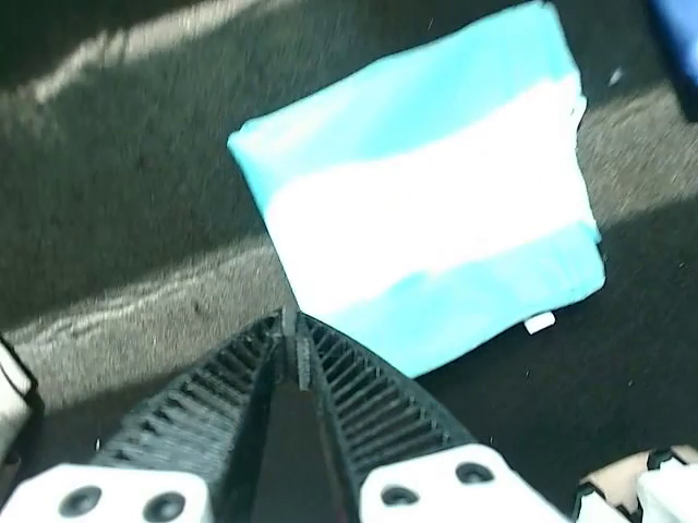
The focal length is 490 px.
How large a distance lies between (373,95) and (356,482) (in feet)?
0.706

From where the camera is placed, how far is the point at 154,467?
0.079 metres

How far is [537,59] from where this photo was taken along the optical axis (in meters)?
0.259

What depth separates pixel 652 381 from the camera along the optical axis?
0.939 ft

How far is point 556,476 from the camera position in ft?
0.967

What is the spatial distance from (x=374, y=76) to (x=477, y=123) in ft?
0.194

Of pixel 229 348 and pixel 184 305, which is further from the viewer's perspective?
pixel 184 305

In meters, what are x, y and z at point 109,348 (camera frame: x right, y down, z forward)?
(-0.123, 0.051, 0.269)

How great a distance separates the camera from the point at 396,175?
0.263 m

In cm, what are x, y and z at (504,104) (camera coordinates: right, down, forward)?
(8.8, -7.8, 26.1)

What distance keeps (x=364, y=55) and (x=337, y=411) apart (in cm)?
21.0

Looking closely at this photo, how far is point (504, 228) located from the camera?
26.9cm

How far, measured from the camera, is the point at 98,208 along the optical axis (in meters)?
0.260

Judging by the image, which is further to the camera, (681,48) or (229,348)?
(681,48)

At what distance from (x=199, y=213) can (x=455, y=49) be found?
15.8cm

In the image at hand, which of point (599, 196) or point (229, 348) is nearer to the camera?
point (229, 348)

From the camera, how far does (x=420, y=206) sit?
265 mm

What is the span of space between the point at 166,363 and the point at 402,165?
0.167m

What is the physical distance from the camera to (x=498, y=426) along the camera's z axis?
28.8 centimetres

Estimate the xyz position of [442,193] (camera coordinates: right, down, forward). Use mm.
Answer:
(56, -32, 265)

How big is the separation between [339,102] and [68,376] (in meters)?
0.207
